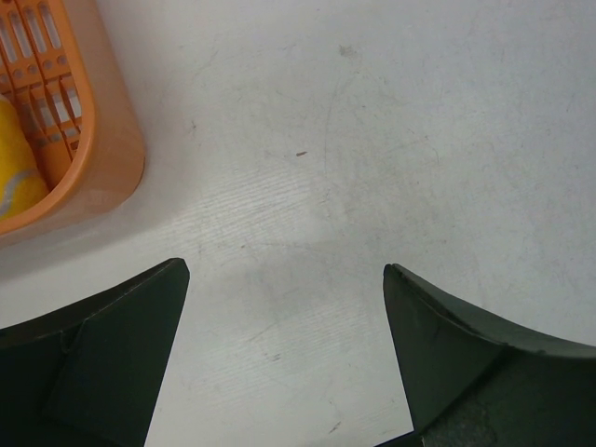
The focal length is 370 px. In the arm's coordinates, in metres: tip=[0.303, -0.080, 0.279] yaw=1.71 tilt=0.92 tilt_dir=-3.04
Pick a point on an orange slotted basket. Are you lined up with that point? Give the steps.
Orange slotted basket: at (102, 140)
Where the gripper would land, going straight down: (281, 250)
Offset right in the picture ≈ -0.130 m
Offset up in the picture ≈ 0.082 m
Picture right, in the arm's axes = (cos(yaw), sin(yaw)) = (cos(1.71), sin(1.71)) = (-0.139, 0.990)
Picture up, in the arm's axes = (-sin(yaw), cos(yaw)) = (-0.990, -0.139)
Move = offset right × picture right + offset up × picture up = -0.130 × (-0.139, 0.990) + 0.082 × (-0.990, -0.139) = (-0.063, -0.140) m
New position = tip + move = (0.303, -0.080) + (-0.063, -0.140) = (0.240, -0.220) m
Length of the move = √((-0.063)² + (-0.140)²) = 0.154 m
Lined up (within 0.02 m)? 0.154 ≥ 0.02, so no
